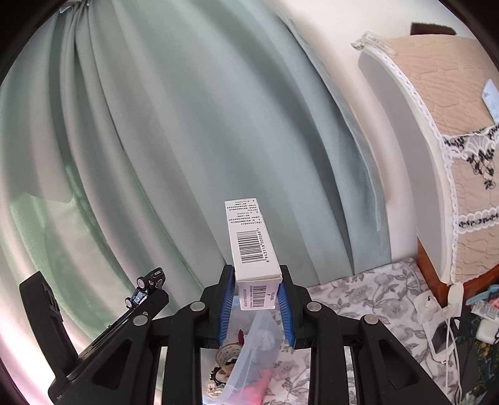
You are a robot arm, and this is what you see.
How far away from the viewer does the barcode at 248,244 sit, in inches?
Answer: approximately 5.0 in
If you stretched a string from the barcode at 248,244 straight to the floral blanket at 385,291, how long would it be, in inches?
Answer: approximately 19.3 in
Width across the barcode at 248,244, please. (in inches)
Answer: approximately 0.6 in
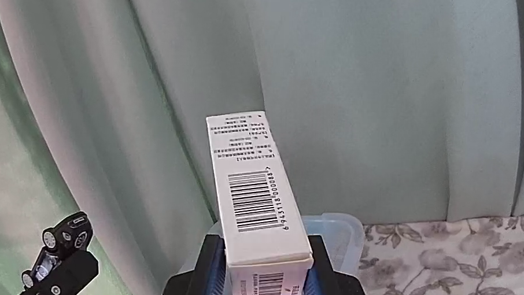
How far away from the viewer does the container at 340,229 sit, in inches?
Answer: approximately 15.6 in
If you stretched a string from the barcode at 250,193 straight to the container at 340,229, how long would it be, in inches?
Answer: approximately 11.7 in
